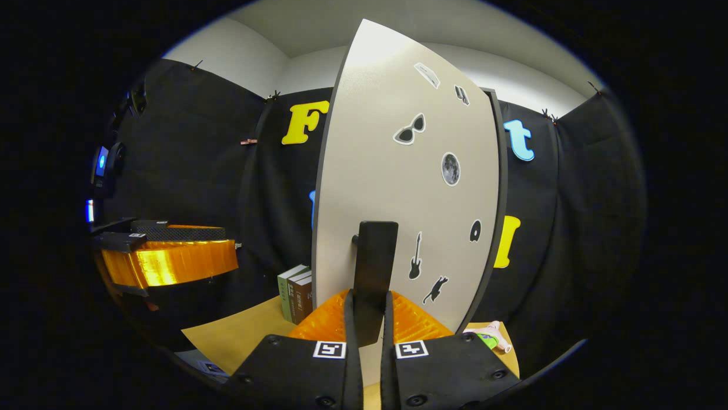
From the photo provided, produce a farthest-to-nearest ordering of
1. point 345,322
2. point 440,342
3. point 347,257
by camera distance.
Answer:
point 347,257
point 345,322
point 440,342

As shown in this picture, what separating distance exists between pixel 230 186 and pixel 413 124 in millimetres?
1039

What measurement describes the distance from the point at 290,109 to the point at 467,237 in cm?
112.7

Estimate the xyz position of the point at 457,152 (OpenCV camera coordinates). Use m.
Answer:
(0.134, -0.086, 0.235)

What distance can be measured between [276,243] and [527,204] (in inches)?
51.83

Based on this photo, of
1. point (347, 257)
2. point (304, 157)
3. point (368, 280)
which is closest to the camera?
point (368, 280)

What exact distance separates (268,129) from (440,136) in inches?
41.93

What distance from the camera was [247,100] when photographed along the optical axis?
84.2 cm

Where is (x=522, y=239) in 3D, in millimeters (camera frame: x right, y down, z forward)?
(816, 196, 697)

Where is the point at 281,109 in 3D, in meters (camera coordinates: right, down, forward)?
(-0.508, -0.662, 0.931)

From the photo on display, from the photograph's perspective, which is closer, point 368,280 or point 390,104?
point 368,280

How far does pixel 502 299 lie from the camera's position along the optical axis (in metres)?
0.719

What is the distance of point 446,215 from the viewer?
229mm

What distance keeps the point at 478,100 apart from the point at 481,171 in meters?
0.186

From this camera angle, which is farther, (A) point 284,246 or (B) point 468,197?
(A) point 284,246

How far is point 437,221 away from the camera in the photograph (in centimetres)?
22.1

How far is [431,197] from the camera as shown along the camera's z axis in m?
0.212

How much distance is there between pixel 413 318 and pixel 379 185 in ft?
0.423

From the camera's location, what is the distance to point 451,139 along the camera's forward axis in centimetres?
22.8

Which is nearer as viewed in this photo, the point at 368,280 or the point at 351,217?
the point at 368,280

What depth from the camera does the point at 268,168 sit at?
90.7 centimetres

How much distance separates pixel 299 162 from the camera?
857 mm

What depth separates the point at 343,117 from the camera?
149 mm
